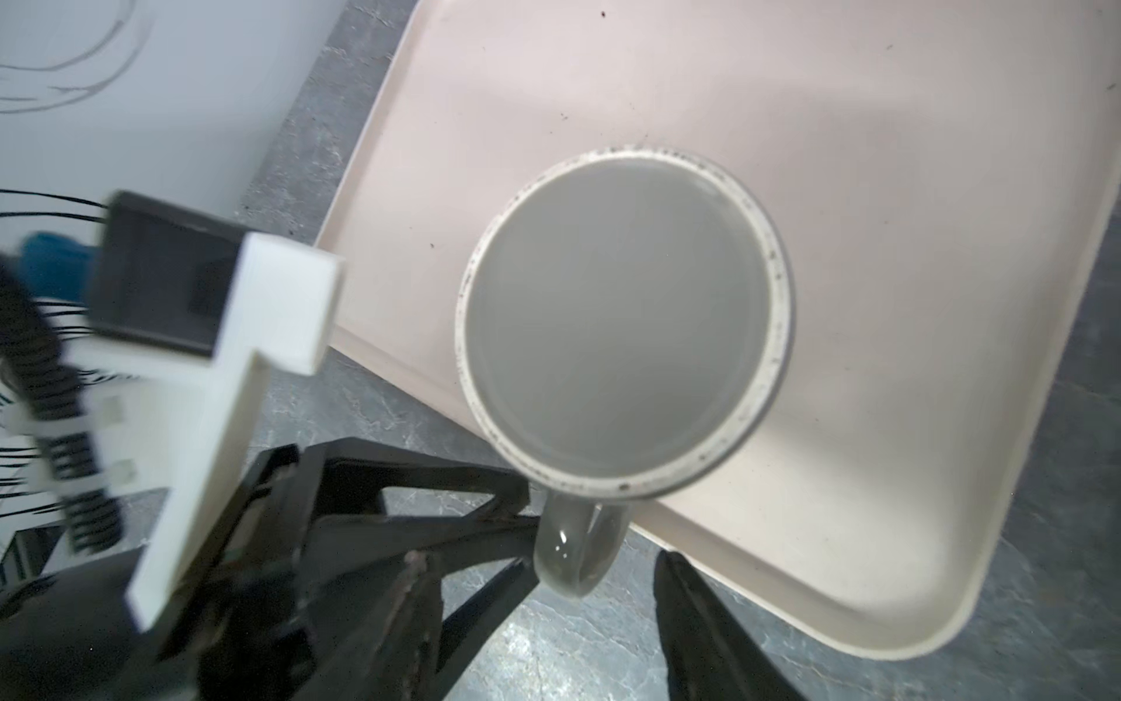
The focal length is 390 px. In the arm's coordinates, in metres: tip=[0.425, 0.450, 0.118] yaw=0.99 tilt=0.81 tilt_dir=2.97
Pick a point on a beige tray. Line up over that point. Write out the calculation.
Beige tray: pixel (916, 129)
Going straight down, the gripper lands at: (626, 517)
Error right in the image: about 0.134 m
Error up in the image: about 0.150 m
Image right, in the arm's axes = (cos(yaw), sin(yaw)) = (cos(0.99), sin(0.99)) = (0.549, 0.836)
Image up, in the arm's axes = (-sin(yaw), cos(yaw)) = (-0.836, 0.549)
Move = error right * image right + error up * image up = 0.134 * (0.549, 0.836) + 0.150 * (-0.836, 0.549) = (-0.052, 0.194) m
New position = tip + move = (0.425, 0.450) + (-0.052, 0.194) = (0.373, 0.644) m
Length of the move = sqrt((-0.052)^2 + 0.194^2) = 0.201 m
Lined up before moving (within 0.02 m)? 0.201 >= 0.02, so no
